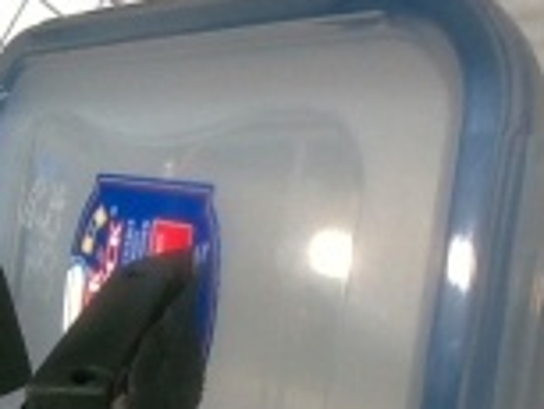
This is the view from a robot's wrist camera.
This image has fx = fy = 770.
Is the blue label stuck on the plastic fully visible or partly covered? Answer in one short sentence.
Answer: The blue label is partly covered by a black gripper finger.
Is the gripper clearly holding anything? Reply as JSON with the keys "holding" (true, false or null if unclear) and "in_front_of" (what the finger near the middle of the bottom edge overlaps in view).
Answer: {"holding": null, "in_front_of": "blue label on clear plastic"}
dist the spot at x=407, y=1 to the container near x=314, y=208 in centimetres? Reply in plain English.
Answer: The vector from the spot at x=407, y=1 to the container near x=314, y=208 has a length of 2 cm.
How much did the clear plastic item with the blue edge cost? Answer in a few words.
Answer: Can't tell from the photo.
